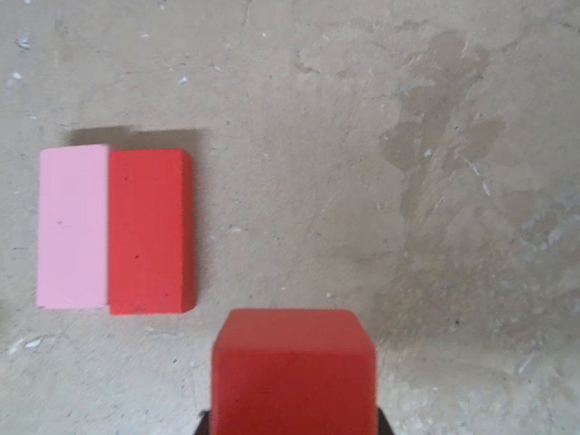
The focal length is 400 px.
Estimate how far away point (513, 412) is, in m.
0.149
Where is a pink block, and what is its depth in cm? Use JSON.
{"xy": [71, 167], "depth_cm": 15.9}
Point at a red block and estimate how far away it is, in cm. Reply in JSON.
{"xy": [292, 361], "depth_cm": 7.1}
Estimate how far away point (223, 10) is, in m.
0.176
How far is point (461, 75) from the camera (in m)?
0.163
